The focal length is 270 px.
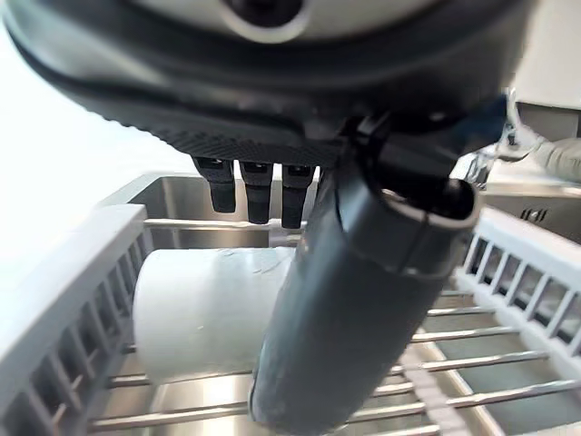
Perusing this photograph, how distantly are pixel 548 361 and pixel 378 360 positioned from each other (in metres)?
0.193

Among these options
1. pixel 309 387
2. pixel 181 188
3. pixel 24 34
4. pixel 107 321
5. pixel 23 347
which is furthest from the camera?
pixel 181 188

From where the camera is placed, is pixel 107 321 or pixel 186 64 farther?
pixel 107 321

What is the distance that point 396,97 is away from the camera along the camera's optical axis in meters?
0.050

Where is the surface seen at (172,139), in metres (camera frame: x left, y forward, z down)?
(0.033, 0.071, -0.023)

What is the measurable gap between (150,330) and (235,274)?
0.144 feet

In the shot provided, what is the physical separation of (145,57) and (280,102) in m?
0.023

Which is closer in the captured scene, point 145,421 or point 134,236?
point 145,421

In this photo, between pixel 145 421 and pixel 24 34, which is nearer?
pixel 24 34

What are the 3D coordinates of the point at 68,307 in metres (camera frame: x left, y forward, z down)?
(0.113, 0.132, 0.038)

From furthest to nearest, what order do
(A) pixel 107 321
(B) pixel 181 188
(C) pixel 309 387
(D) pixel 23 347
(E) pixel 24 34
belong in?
(B) pixel 181 188, (A) pixel 107 321, (D) pixel 23 347, (C) pixel 309 387, (E) pixel 24 34

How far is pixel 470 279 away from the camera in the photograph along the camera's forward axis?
0.804 ft

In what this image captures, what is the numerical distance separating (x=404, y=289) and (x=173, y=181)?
1.140 feet

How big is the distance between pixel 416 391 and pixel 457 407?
0.020 m

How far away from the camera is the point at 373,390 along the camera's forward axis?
0.244 feet

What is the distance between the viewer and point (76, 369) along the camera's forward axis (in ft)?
0.449

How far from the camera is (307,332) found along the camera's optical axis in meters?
0.064

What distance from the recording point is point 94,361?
14.7 centimetres

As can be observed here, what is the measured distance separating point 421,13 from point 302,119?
25 mm

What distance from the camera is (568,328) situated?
17.2 centimetres

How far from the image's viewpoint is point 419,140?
0.180ft

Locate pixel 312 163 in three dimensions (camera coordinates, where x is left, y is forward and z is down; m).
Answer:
(-0.003, 0.079, -0.019)

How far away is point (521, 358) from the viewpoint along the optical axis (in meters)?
0.170
